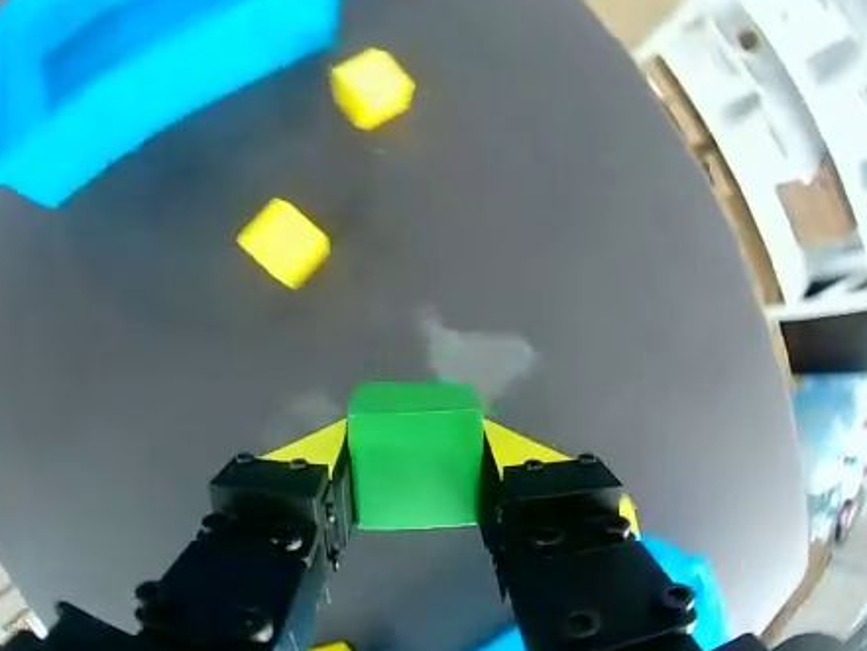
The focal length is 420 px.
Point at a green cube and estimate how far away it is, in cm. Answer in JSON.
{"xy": [415, 435], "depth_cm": 8.5}
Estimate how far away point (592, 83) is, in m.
0.265
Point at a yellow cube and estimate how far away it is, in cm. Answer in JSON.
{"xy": [282, 238], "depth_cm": 18.6}
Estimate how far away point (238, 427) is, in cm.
19.4
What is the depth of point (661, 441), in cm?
23.6
